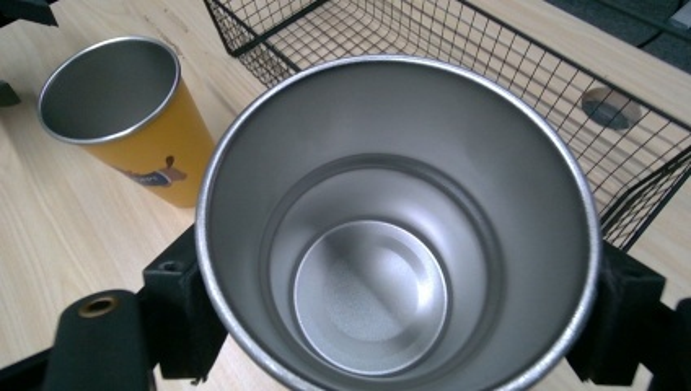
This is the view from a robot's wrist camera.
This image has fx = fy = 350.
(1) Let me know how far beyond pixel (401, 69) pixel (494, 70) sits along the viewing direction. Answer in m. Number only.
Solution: 0.266
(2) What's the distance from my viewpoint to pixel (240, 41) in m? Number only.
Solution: 0.381
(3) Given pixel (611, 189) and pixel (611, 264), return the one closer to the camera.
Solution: pixel (611, 264)
